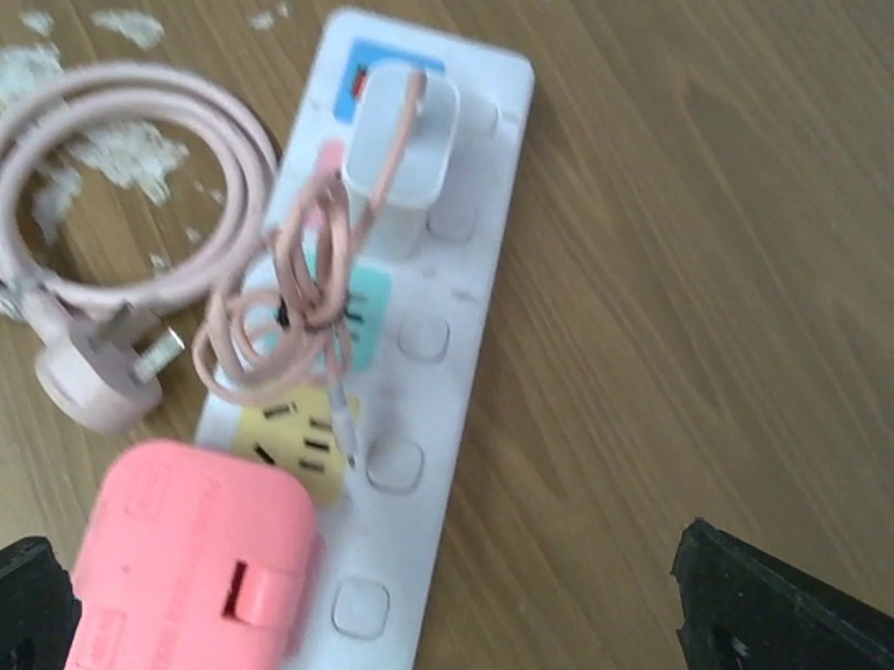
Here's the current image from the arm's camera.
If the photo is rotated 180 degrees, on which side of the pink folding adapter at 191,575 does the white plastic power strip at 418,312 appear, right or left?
left
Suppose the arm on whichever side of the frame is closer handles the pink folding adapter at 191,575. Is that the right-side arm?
no
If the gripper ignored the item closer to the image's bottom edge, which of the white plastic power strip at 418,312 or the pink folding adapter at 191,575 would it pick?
the white plastic power strip
